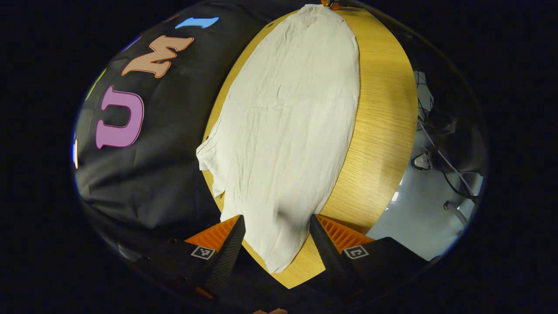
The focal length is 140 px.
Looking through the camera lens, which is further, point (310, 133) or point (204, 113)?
point (204, 113)

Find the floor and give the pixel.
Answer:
(418, 218)

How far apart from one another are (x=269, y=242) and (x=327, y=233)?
0.363 ft

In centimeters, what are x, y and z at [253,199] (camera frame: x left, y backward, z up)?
(3.9, -20.4, -6.9)

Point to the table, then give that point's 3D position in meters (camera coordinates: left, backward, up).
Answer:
(383,131), at (-0.089, -0.091, 0.028)

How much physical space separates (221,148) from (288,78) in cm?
26.8

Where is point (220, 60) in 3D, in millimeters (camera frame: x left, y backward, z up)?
(296, -494, 578)

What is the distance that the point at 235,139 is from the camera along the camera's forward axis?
277mm

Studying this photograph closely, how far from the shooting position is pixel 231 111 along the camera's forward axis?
340 mm

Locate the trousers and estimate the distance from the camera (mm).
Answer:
(287, 131), 165 mm

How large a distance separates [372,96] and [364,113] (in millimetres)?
22

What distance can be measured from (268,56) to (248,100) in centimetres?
13.7

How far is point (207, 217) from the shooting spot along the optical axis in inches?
25.53

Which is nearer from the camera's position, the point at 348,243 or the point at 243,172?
the point at 348,243

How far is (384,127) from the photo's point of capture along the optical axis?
9.0 cm

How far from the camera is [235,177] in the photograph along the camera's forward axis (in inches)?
9.77

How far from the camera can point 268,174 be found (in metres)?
0.184

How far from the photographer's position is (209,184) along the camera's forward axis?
418 mm

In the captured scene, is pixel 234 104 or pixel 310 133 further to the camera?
pixel 234 104

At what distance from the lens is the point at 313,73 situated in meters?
0.142
